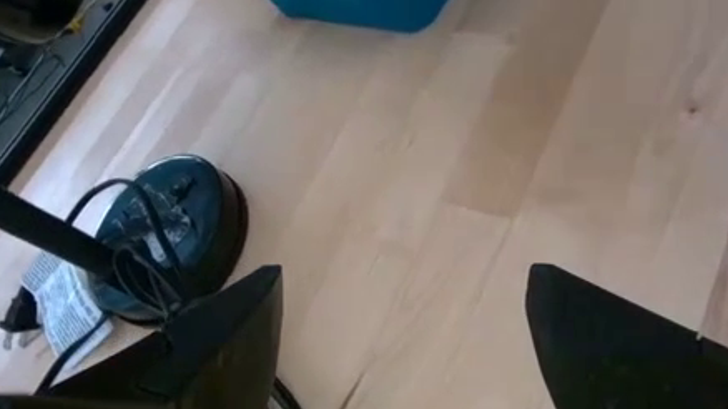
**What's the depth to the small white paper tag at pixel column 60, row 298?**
39.2 cm

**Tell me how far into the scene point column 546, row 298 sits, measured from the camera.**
9.6 cm

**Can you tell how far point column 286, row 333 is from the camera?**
32.2 cm

